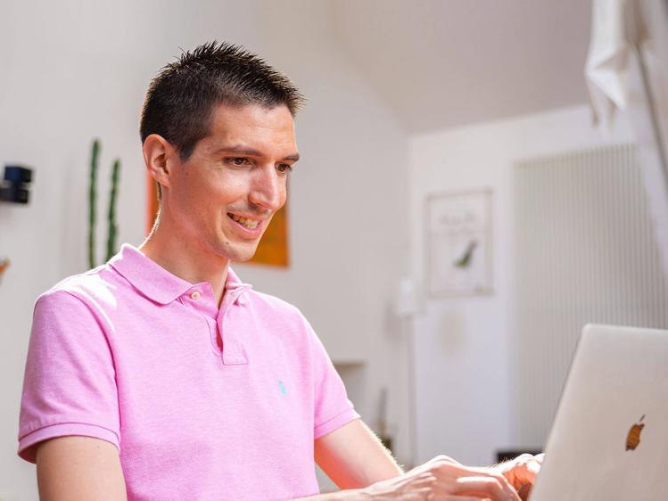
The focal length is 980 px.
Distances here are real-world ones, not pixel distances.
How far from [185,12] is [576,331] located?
3724 mm

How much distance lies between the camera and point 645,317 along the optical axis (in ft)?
23.6

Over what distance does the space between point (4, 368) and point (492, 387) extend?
425cm

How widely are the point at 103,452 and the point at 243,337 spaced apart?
34 cm

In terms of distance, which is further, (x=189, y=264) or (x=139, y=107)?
(x=139, y=107)

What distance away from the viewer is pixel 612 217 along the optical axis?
7359 mm

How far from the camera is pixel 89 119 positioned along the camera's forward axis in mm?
5623

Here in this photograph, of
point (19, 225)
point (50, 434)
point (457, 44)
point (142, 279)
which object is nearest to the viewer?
point (50, 434)

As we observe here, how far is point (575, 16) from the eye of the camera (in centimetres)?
695

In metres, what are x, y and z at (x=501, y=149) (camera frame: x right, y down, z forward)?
(1.39, -0.84, 8.11)

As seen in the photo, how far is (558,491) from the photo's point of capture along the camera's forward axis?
40.7 inches

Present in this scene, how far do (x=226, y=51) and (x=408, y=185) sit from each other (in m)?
7.19

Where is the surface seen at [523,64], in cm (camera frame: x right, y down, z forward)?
(146, -144, 756)

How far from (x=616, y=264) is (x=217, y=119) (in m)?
6.31

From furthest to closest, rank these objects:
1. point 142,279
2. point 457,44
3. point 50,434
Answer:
point 457,44 → point 142,279 → point 50,434

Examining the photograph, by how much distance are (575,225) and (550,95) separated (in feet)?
3.45

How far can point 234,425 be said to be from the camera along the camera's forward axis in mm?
1389

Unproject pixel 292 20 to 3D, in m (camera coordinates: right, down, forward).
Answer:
(-0.31, -1.73, 7.39)

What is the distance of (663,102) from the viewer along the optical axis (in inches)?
228

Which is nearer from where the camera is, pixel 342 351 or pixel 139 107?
pixel 139 107

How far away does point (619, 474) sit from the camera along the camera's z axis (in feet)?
3.68

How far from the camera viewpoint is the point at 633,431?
1.12 metres

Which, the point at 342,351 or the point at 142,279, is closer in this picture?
the point at 142,279
